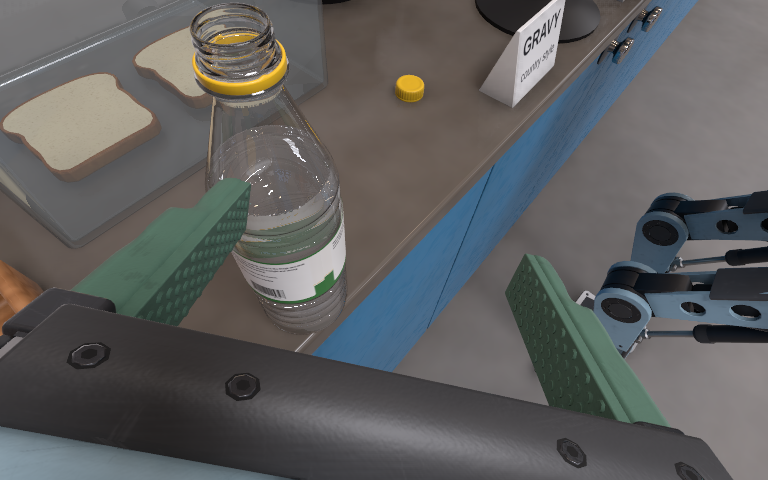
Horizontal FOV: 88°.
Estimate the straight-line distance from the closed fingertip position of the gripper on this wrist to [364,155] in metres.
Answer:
0.253

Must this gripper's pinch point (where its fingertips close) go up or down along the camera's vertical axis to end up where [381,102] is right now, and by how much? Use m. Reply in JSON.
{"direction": "up", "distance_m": 0.149}

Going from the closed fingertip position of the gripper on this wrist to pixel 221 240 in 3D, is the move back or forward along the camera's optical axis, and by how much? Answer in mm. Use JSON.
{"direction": "back", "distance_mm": 30}

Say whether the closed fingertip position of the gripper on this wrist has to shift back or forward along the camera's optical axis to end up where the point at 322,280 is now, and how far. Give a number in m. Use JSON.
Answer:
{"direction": "forward", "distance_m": 0.077}

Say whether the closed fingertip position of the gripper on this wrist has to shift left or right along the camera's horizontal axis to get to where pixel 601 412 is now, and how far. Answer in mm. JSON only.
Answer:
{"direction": "right", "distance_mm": 50}

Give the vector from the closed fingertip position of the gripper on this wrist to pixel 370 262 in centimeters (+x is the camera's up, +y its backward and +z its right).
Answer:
(-1.8, -17.5, -1.2)

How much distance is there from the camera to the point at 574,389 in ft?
0.344

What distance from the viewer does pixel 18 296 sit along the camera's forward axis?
0.246m

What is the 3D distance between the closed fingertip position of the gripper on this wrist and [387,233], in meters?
0.191

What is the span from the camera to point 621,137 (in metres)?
1.647

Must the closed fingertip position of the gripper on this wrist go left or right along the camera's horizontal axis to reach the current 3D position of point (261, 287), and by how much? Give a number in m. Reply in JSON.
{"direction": "left", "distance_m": 0.070}

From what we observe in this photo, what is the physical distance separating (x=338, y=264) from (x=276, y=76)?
122 mm

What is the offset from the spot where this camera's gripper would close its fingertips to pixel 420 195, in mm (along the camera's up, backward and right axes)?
(41, -215, 33)

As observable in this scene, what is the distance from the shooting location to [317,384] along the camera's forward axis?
60mm

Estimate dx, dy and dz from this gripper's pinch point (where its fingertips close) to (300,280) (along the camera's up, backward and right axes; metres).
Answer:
(-0.021, -0.063, -0.046)

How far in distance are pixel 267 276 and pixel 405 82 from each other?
1.000 ft

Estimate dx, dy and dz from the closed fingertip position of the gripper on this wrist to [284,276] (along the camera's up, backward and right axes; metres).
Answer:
(-0.019, -0.056, -0.053)

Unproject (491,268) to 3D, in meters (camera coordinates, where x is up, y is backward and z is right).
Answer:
(-0.091, -1.287, 0.345)

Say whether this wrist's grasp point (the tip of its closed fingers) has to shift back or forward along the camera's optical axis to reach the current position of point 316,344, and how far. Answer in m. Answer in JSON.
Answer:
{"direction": "forward", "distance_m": 0.152}
